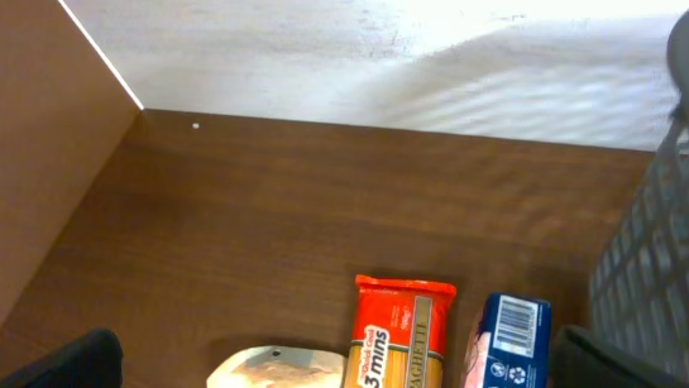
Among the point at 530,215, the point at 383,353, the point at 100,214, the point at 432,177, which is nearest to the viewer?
the point at 383,353

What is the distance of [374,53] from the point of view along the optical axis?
475mm

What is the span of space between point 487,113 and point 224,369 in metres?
0.41

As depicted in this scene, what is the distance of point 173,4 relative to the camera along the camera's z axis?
48.5cm

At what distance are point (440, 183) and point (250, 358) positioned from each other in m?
0.29

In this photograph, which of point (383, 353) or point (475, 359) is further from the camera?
point (383, 353)

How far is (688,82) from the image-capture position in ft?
0.64

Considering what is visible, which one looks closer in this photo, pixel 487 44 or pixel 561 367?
pixel 561 367

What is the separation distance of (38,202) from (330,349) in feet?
1.36

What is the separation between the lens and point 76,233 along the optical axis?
0.55 meters

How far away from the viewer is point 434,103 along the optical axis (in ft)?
1.68

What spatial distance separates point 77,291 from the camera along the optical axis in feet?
1.63

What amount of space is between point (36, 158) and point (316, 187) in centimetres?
35.0

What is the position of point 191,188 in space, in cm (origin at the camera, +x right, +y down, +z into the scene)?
(-20.9, -0.7, 56.3)

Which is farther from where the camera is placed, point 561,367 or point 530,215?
point 530,215

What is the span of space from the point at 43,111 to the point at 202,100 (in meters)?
0.20

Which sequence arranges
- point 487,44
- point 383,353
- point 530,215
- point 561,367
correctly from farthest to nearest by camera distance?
point 530,215, point 487,44, point 383,353, point 561,367

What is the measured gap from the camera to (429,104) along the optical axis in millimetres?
517

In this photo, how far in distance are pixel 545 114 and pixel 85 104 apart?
1.974 feet

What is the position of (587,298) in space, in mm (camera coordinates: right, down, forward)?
(243, 105, 403)

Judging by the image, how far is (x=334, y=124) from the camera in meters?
0.59

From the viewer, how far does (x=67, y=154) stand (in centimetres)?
55.1

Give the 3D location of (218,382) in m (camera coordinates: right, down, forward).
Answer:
(-0.121, 0.180, 0.386)
